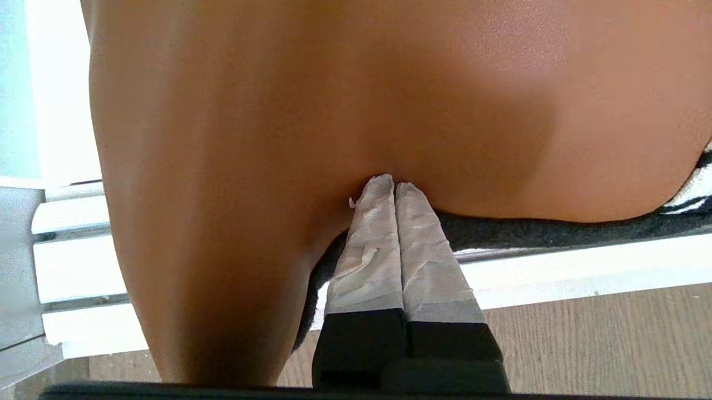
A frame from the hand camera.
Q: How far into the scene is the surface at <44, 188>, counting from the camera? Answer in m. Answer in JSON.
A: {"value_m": 0.201}
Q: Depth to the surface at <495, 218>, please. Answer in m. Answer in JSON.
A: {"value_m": 0.170}
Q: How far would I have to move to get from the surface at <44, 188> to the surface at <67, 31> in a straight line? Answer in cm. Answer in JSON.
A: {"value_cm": 9.1}
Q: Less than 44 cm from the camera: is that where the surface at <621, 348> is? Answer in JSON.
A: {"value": true}
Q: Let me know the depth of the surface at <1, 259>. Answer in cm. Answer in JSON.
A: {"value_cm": 18.3}
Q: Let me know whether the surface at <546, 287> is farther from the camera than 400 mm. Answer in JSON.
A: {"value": false}
